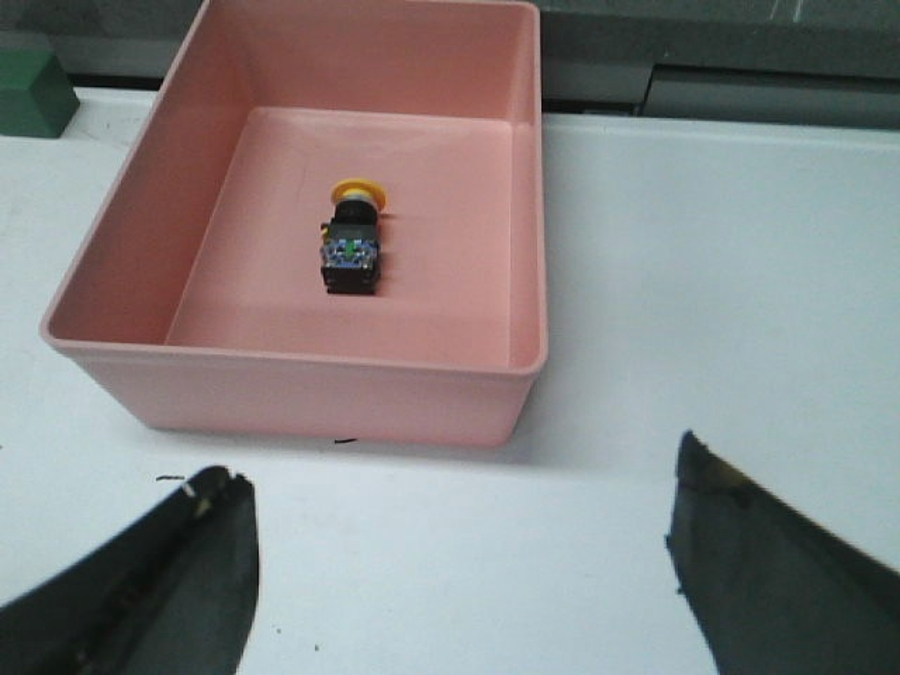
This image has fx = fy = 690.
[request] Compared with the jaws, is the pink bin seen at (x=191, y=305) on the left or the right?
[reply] My answer: left.
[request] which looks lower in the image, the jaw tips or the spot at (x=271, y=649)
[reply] In the image, the spot at (x=271, y=649) appears lower than the jaw tips.
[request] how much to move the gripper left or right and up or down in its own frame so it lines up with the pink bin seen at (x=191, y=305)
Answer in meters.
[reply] Shift 0.173 meters left and 0.080 meters down.
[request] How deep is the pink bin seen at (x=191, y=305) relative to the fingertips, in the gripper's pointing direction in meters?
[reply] The pink bin seen at (x=191, y=305): 0.333 meters.
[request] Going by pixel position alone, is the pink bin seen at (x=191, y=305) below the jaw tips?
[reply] No.
